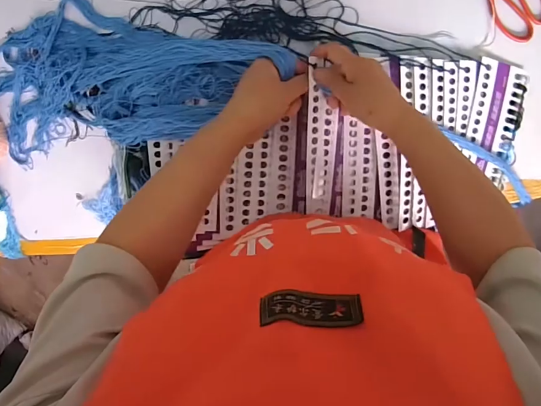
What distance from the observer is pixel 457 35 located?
1.465 ft

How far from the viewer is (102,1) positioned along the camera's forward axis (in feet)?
1.585

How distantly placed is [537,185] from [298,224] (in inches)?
20.10

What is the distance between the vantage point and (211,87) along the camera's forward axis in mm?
490

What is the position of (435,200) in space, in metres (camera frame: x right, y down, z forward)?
(0.173, 0.000, 0.369)

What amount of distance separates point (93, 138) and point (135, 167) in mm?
120

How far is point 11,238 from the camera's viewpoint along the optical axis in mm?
779

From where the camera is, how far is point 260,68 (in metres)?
0.428

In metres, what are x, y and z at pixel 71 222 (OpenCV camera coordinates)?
(-0.424, 0.049, 0.730)

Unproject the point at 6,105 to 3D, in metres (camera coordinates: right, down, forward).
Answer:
(-0.518, -0.183, 0.594)

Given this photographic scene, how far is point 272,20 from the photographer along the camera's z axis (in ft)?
1.553

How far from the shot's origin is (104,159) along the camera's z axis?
63.0 cm

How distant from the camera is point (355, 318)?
8.35 inches

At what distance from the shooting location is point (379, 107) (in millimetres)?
398

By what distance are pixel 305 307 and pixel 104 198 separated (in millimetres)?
563
